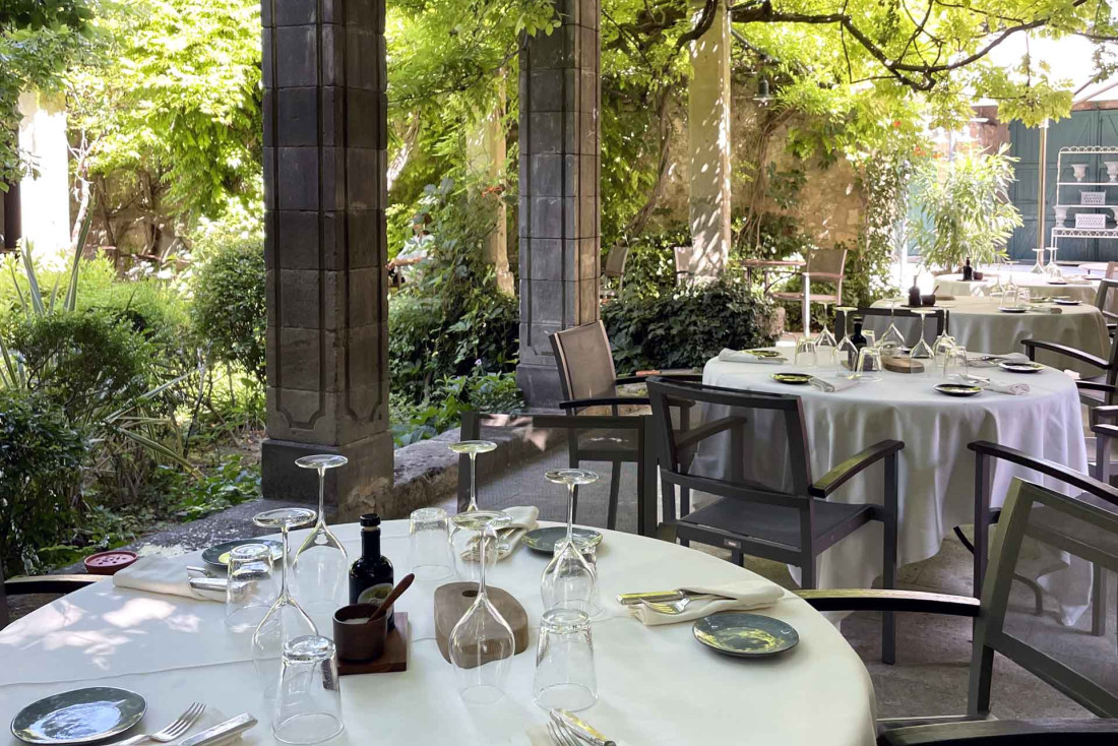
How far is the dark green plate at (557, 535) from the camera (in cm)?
216.6
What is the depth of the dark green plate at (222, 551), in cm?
203.3
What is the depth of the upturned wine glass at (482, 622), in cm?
148.3
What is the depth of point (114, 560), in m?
2.91
